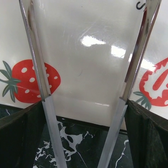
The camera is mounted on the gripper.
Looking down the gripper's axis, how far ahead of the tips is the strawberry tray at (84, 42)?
4.8 centimetres
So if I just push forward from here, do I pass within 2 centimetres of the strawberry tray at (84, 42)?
No
